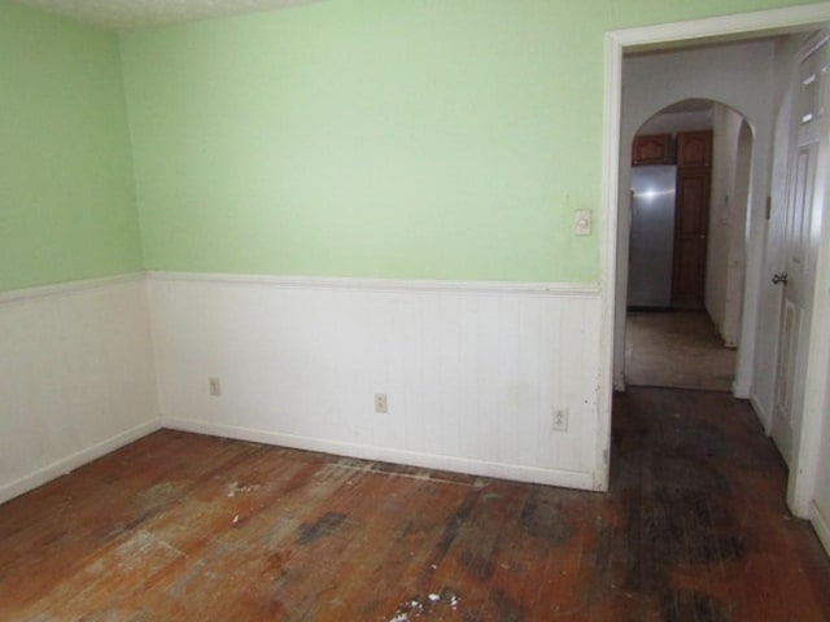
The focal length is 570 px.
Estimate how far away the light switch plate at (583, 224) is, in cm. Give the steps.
Edge pixels: (582, 208), (582, 236)
True size ≈ 12.4 cm
Apparent size = 236 - 208 = 28 px
Depth = focal length * true size / apparent size = 570 * 12.4 / 28 = 252.4 cm
